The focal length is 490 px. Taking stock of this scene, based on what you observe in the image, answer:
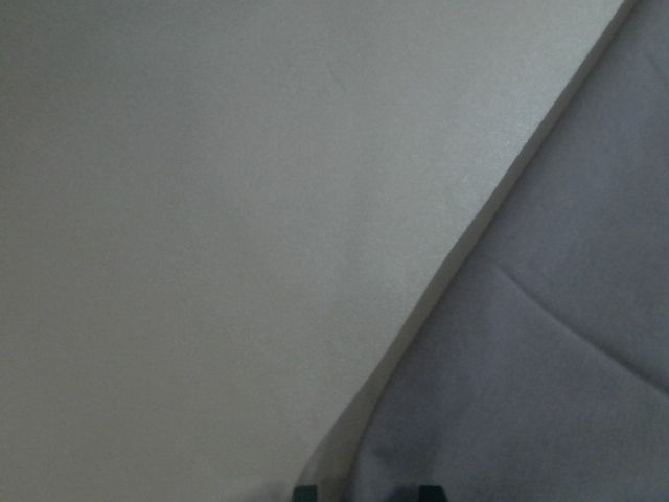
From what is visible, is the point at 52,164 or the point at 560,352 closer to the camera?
the point at 52,164

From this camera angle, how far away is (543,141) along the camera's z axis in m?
0.195

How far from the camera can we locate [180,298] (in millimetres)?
158

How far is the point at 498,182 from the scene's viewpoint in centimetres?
18.8

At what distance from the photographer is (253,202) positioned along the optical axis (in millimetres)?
166

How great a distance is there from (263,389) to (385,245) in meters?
0.065

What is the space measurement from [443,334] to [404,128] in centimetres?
7.7

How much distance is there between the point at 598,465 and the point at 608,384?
32 millimetres

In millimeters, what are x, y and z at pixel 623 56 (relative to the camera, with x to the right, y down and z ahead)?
(123, -84, 206)

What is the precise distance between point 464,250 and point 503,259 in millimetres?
16

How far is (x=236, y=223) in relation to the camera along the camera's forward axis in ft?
0.538

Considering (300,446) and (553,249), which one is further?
(553,249)

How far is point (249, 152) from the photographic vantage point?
0.167 meters

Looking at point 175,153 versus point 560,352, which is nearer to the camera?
point 175,153

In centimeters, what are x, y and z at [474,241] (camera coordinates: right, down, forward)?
(5.3, -0.5, 18.4)

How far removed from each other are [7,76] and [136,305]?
0.268 ft

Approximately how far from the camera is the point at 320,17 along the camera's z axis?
17.6 centimetres

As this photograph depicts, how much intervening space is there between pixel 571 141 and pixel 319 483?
0.163m

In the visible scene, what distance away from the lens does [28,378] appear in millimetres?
146

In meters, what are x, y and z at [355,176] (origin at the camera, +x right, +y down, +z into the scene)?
(0.008, -0.028, 0.175)

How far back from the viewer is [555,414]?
0.611ft
